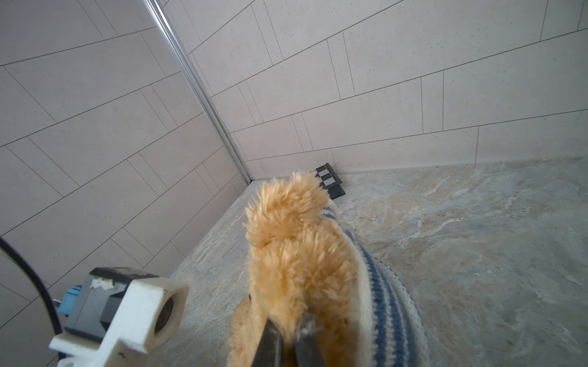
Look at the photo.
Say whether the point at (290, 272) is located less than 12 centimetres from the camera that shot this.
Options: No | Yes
Yes
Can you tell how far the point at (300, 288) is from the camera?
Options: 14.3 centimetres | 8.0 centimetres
8.0 centimetres
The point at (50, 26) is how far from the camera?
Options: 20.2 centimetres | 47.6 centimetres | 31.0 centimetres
47.6 centimetres
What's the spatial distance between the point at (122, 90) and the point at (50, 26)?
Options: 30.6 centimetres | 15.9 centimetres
15.9 centimetres
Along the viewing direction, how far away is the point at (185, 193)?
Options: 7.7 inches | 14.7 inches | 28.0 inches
28.0 inches
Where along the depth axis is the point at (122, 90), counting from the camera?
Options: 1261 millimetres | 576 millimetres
576 millimetres
